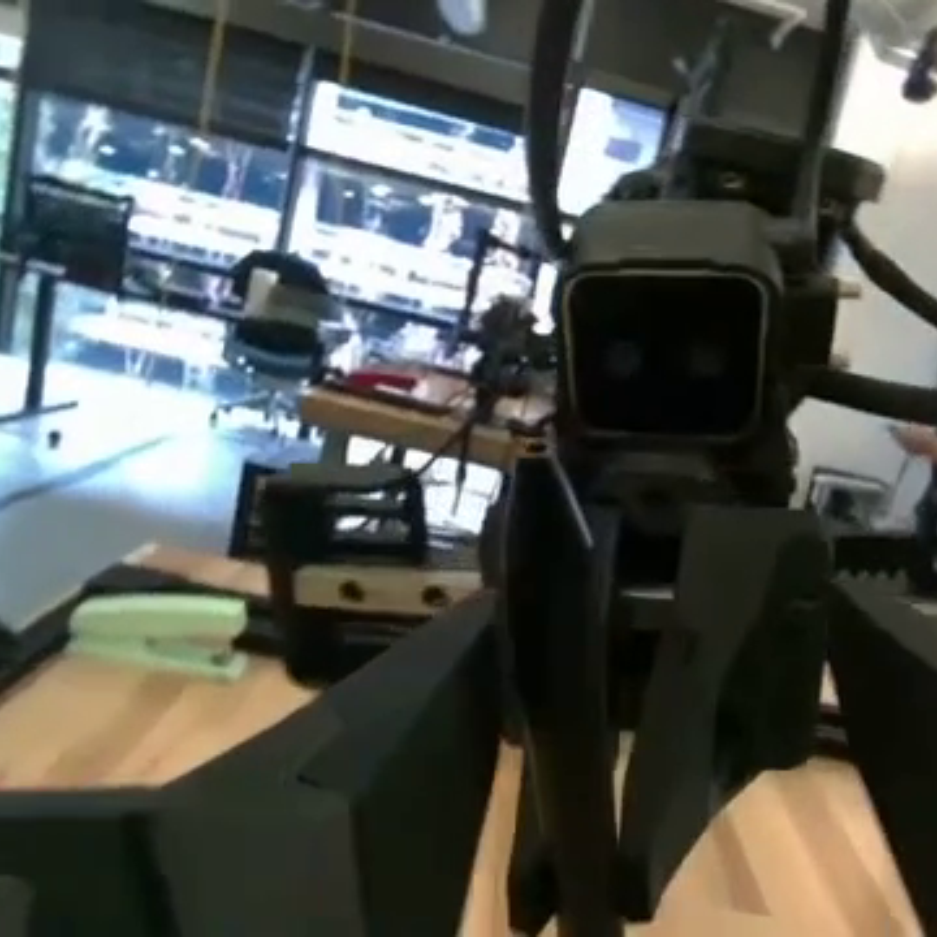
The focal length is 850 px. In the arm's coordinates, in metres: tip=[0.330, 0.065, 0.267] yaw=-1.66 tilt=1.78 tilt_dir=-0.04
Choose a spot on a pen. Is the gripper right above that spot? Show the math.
Pen: pixel (545, 680)
Going straight down, the gripper lands at: (614, 824)
Error right in the image ≈ -0.013 m
Error up in the image ≈ -0.010 m (measured parallel to the ground, though from here the point appears above the landing spot)
Image right, in the arm's axes = (cos(yaw), sin(yaw)) = (cos(-1.66), sin(-1.66)) = (-0.089, -0.996)
Image up, in the arm's axes = (-sin(yaw), cos(yaw)) = (0.996, -0.089)
Move = error right × image right + error up × image up = -0.013 × (-0.089, -0.996) + (-0.010) × (0.996, -0.089) = (-0.009, 0.014) m
New position = tip + move = (0.330, 0.065) + (-0.009, 0.014) = (0.321, 0.079) m
Length of the move = √((-0.009)² + 0.014²) = 0.017 m
Lined up (within 0.02 m)? 0.017 < 0.02, so yes
